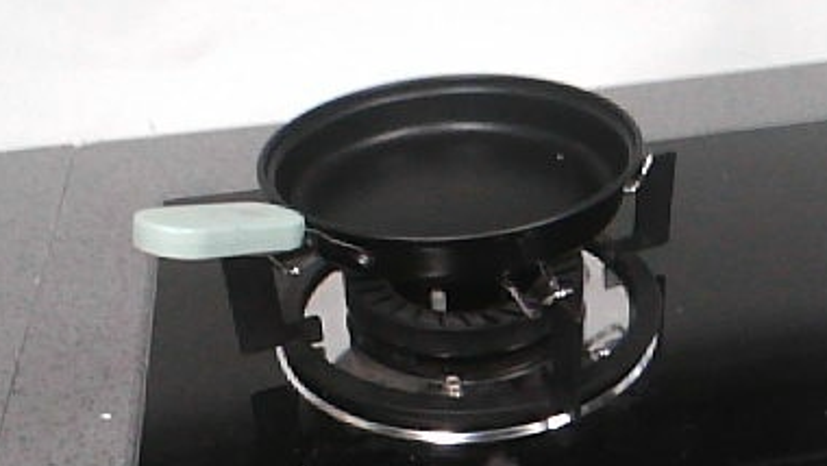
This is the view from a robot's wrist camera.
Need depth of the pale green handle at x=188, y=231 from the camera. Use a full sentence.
The pale green handle at x=188, y=231 is at a depth of 34.1cm.
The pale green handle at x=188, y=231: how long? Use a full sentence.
Based on the photo, the length of the pale green handle at x=188, y=231 is estimated at 6.1cm.
